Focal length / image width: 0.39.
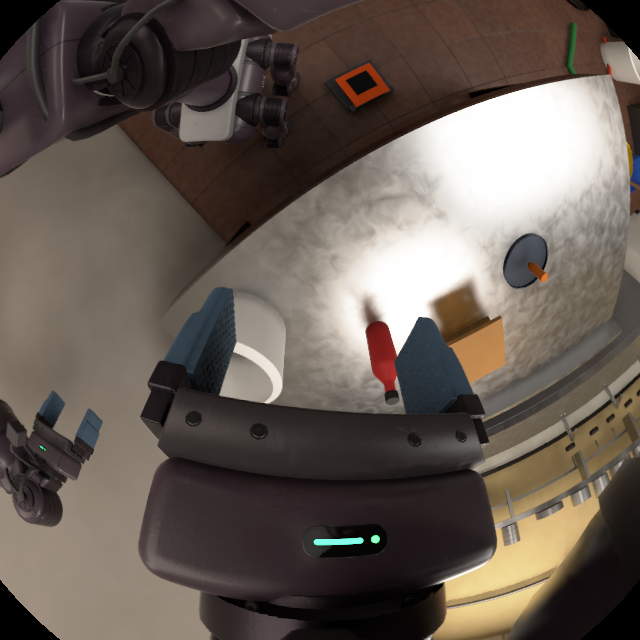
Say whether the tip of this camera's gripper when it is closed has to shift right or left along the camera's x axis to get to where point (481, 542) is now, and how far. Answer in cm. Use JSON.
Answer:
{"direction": "right", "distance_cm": 4.0}

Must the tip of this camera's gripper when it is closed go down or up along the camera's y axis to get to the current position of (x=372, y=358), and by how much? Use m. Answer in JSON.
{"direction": "down", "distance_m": 0.090}

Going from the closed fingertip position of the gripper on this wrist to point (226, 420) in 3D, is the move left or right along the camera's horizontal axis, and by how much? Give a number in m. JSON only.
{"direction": "left", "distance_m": 0.026}

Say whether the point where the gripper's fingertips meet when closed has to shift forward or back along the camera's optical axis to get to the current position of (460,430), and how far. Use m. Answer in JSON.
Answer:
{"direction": "back", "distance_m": 0.066}

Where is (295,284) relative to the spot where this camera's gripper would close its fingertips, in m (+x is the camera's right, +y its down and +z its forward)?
(-0.062, -0.093, 0.475)

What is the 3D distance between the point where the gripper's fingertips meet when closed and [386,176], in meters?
0.445

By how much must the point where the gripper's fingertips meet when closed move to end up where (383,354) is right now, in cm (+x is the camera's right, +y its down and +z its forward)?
(15.1, 7.8, 44.9)

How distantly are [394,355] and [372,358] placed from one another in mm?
55

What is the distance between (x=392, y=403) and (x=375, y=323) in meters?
0.232

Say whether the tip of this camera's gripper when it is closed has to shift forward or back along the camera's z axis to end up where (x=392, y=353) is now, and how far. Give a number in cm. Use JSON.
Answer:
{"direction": "forward", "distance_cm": 45.4}

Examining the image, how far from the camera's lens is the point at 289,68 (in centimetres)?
54.4

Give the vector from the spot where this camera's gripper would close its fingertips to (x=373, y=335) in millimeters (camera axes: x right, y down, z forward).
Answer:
(139, 35, 511)

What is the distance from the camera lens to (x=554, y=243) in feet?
1.578

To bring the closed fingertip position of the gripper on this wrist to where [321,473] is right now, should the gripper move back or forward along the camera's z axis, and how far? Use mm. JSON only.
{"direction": "back", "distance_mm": 80}

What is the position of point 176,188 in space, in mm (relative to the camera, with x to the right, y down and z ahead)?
(-875, -802, 1191)

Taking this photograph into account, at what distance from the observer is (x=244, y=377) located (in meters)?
0.726

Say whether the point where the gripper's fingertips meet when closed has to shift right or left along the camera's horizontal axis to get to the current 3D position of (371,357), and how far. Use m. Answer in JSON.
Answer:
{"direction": "right", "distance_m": 0.127}

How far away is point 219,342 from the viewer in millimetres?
103

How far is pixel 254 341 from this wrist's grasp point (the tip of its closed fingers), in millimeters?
409

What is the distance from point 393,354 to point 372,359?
5.3cm
